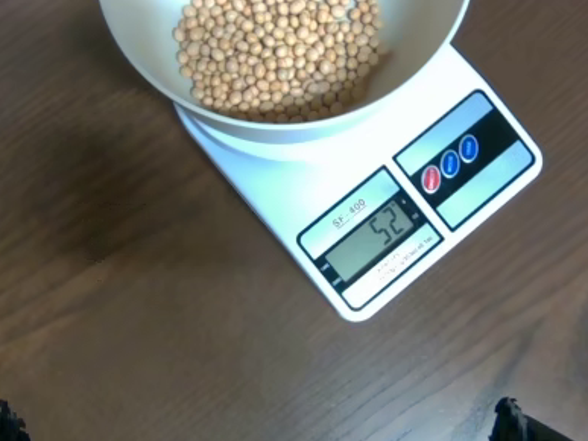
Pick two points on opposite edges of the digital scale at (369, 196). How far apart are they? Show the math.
True size ≈ 15.5 cm
Edge pixels: (263, 220), (461, 55)
Size in the image = √((461 − 263)² + (220 − 55)²) = 258 px
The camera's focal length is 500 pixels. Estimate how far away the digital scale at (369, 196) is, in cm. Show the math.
Depth = focal length × true size ÷ size in the image = 500 × 15.5 ÷ 258 = 30.0 cm
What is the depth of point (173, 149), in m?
0.315
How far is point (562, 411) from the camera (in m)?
0.288
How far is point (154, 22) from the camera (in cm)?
26.2
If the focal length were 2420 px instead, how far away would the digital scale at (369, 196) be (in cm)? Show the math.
Depth = focal length × true size ÷ size in the image = 2420 × 15.5 ÷ 258 = 145.4 cm
